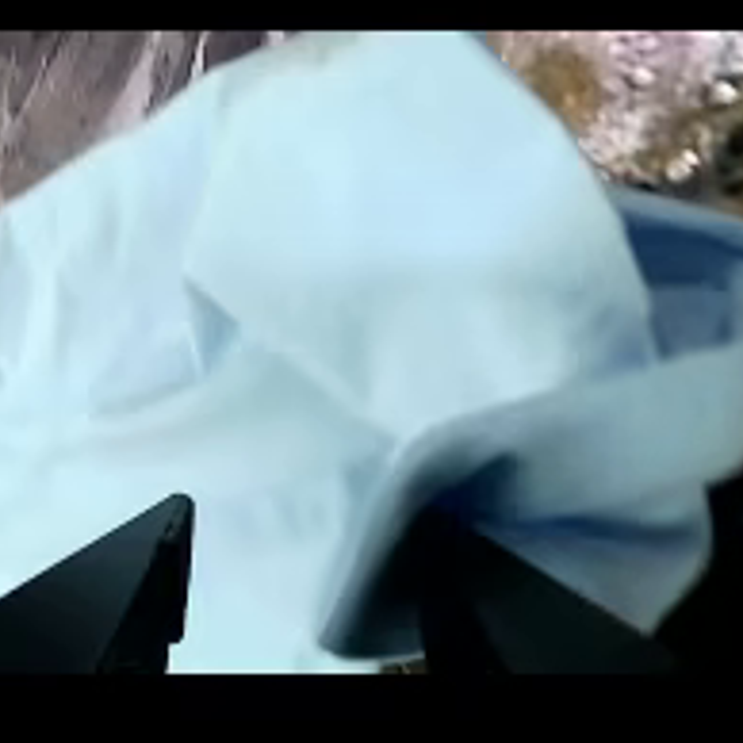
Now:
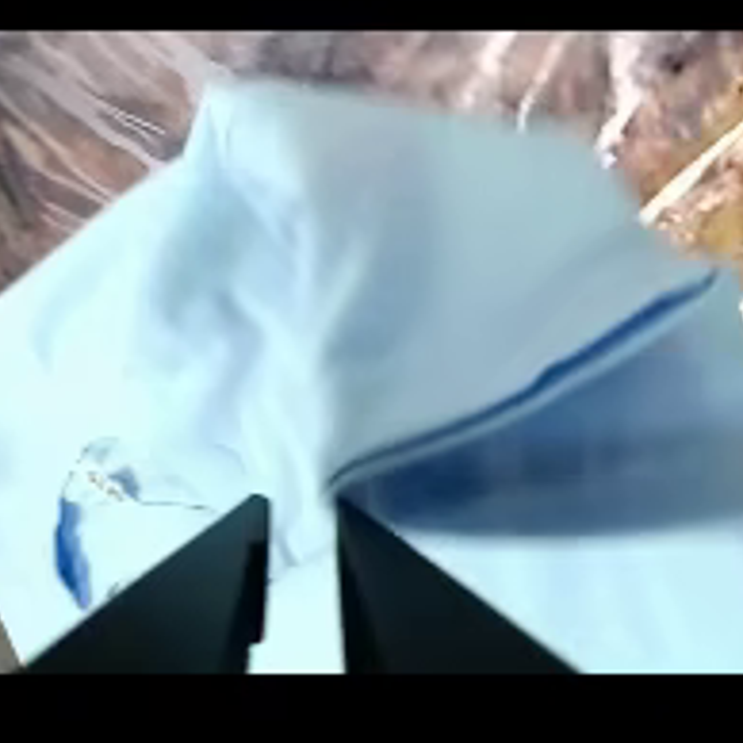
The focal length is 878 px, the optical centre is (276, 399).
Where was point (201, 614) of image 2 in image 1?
on the gripper
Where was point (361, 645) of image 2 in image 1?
on the gripper
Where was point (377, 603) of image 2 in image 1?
on the gripper
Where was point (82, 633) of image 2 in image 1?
on the gripper
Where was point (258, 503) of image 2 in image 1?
on the gripper
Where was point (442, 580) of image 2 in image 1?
on the gripper
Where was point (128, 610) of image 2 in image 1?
on the gripper
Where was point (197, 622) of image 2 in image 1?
on the gripper
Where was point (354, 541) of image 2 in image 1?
on the gripper
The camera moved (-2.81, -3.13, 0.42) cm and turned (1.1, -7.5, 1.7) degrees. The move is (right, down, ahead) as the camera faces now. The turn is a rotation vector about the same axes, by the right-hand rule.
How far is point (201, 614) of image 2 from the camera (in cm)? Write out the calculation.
Same point in image 1: it moves with the camera, so can't triangulate
Depth by eye ≈ 10.9 cm
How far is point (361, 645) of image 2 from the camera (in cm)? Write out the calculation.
Same point in image 1: it moves with the camera, so can't triangulate
Depth by eye ≈ 13.2 cm
